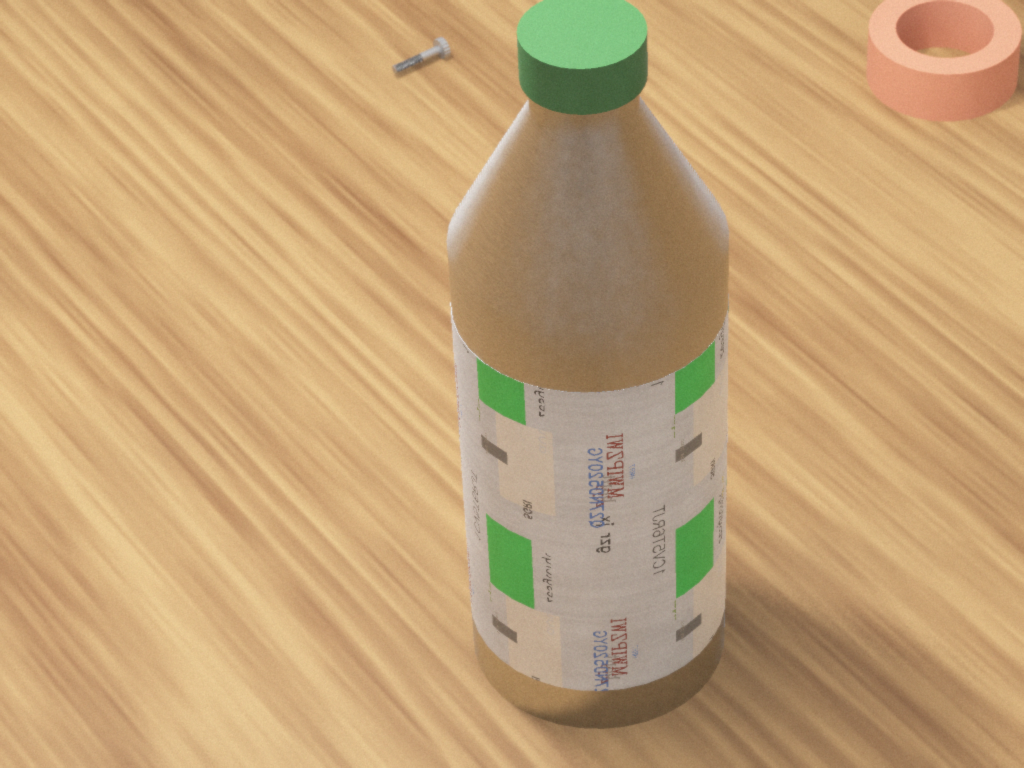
Q: What distance is there between the bolt @ (437, 49) and the bottle @ (592, 387)? Give it in inches. Return JSON.
A: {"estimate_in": 13}
Q: Would you say the bottle @ (592, 387) or the bolt @ (437, 49) is farther from the camera? Return JSON.
A: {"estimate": "bolt"}
Q: I'd like the distance from the camera to the spot at (487, 397). Give it in inches. Return JSON.
A: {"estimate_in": 30}
Q: Not the pixel distance, the real one: how far is the spot at (487, 397) from the spot at (537, 662)? Give it in inches. Return JSON.
A: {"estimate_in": 3}
Q: depth check: the spot at (469, 211) beyond the spot at (85, 146)? Return JSON.
A: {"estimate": false}
Q: depth of the spot at (574, 415)
Give it in inches. Return JSON.
A: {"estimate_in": 29}
Q: Which of the spot at (537, 662) and the spot at (102, 274) is the camera farther from? Return JSON.
A: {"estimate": "spot at (102, 274)"}
